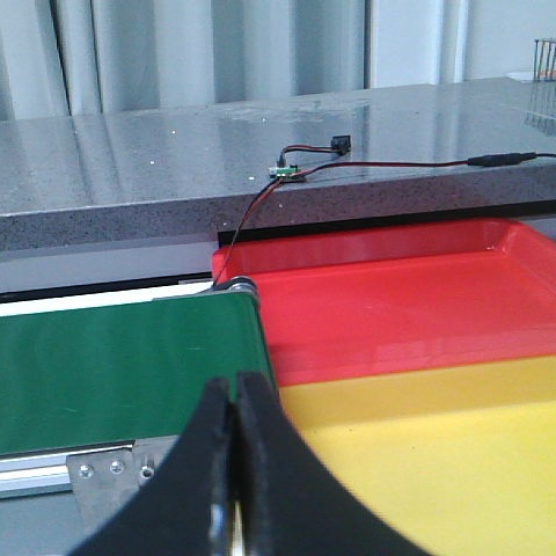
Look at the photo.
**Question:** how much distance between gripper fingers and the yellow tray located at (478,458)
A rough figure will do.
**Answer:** 288 millimeters

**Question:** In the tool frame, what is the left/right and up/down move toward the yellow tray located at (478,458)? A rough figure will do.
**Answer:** right 147 millimeters, down 161 millimeters

